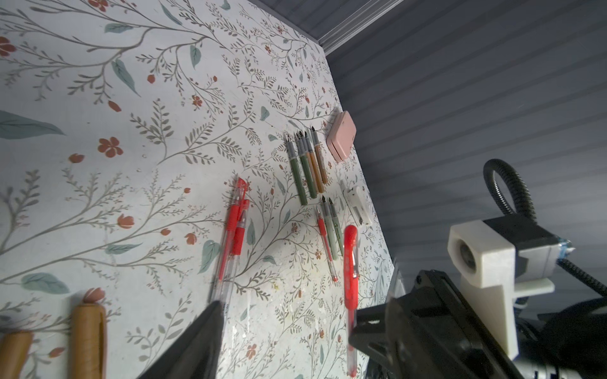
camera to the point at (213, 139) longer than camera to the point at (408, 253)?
no
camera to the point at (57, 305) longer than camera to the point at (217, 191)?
no
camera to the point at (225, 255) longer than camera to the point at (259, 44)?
no
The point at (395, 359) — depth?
~8.4 cm
